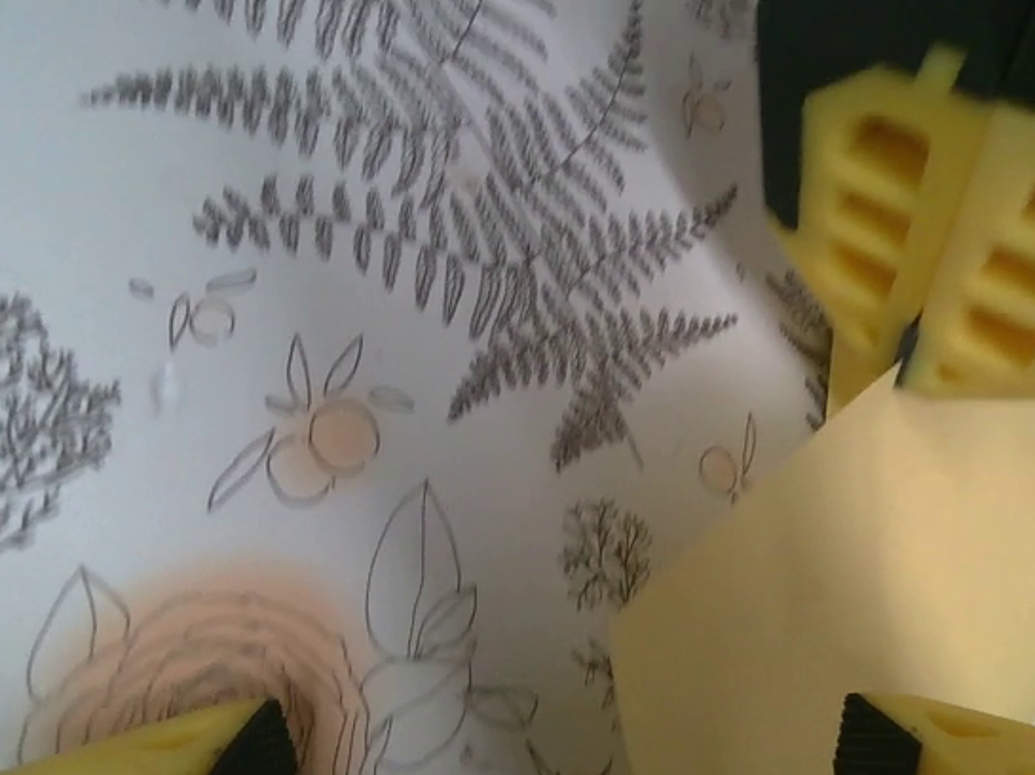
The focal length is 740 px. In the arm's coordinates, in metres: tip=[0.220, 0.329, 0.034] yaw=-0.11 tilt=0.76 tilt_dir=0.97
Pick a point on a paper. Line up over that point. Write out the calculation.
Paper: at (942, 549)
Spot straight below the gripper: (507, 712)
Offset right in the image: about 0.085 m
Offset up in the image: about 0.025 m
Image right, in the arm's axes = (cos(yaw), sin(yaw)) = (cos(-0.11), sin(-0.11)) = (0.994, -0.110)
Image up, in the arm's axes = (-sin(yaw), cos(yaw)) = (0.110, 0.994)
Move = offset right * image right + offset up * image up = 0.085 * (0.994, -0.110) + 0.025 * (0.110, 0.994) = (0.087, 0.015) m
New position = tip + move = (0.220, 0.329) + (0.087, 0.015) = (0.307, 0.344) m
Distance to move = sqrt(0.087^2 + 0.015^2) = 0.088 m
Lined up before the move (within 0.02 m)? 0.088 >= 0.02, so no
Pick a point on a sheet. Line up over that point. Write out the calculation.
Sheet: at (382, 321)
Spot straight below the gripper: (507, 712)
Offset right in the image: about -0.022 m
Offset up in the image: about 0.059 m
Image right, in the arm's axes = (cos(yaw), sin(yaw)) = (cos(-0.11), sin(-0.11)) = (0.994, -0.110)
Image up, in the arm's axes = (-sin(yaw), cos(yaw)) = (0.110, 0.994)
Move = offset right * image right + offset up * image up = -0.022 * (0.994, -0.110) + 0.059 * (0.110, 0.994) = (-0.015, 0.061) m
New position = tip + move = (0.220, 0.329) + (-0.015, 0.061) = (0.205, 0.390) m
Distance to move = sqrt((-0.015)^2 + 0.061^2) = 0.063 m
Lined up before the move (within 0.02 m)? 0.063 >= 0.02, so no
